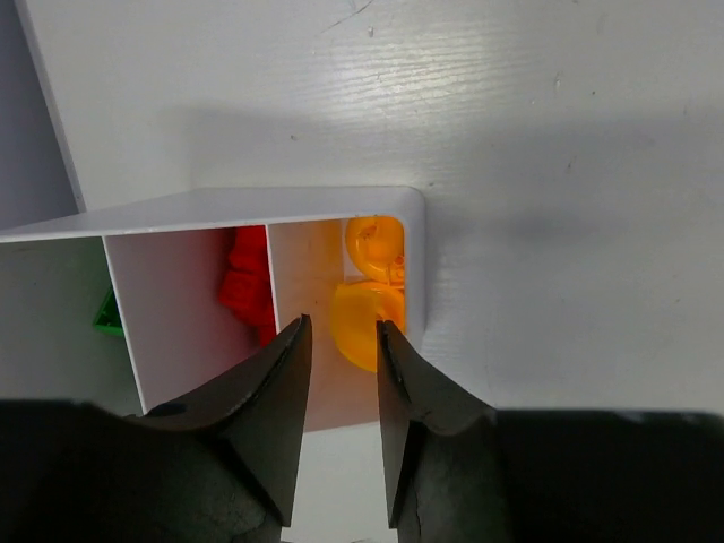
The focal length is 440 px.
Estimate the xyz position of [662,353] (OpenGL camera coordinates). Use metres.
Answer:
(0.158, -0.041, -0.229)

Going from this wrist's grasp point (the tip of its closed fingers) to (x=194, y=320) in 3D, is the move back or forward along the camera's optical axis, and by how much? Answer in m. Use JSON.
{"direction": "forward", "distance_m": 0.050}

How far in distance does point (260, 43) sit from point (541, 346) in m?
0.221

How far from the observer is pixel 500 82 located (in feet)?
0.678

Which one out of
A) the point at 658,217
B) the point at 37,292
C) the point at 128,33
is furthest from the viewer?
the point at 128,33

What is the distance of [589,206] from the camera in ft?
0.703

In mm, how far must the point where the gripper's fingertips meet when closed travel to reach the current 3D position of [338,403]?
70

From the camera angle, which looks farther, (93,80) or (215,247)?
(93,80)

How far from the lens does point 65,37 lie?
0.831 ft

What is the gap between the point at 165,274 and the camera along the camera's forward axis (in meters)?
0.180

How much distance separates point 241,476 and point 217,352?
166 mm

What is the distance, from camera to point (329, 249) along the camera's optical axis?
8.97 inches

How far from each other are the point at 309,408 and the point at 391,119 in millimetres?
147

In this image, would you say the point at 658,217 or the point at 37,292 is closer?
the point at 37,292

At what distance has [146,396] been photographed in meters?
0.172

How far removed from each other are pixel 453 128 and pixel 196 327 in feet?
0.510

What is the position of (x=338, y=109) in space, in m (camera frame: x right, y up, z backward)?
(-0.011, 0.086, -0.229)

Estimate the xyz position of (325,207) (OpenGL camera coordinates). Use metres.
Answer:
(-0.014, 0.027, -0.177)

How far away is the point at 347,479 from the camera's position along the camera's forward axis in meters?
0.309

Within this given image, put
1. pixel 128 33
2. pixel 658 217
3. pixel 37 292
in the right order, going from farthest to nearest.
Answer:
pixel 128 33 → pixel 658 217 → pixel 37 292

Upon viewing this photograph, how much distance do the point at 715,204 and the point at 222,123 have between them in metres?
0.250

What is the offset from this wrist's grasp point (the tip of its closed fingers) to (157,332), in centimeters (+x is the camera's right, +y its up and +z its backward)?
(-7.5, -0.5, -2.7)

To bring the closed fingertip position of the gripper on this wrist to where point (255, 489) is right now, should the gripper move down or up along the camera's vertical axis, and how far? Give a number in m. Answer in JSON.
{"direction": "down", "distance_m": 0.018}

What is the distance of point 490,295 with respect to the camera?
0.241m

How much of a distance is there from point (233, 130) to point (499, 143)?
0.470 ft

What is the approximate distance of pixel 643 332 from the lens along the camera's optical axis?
8.96 inches
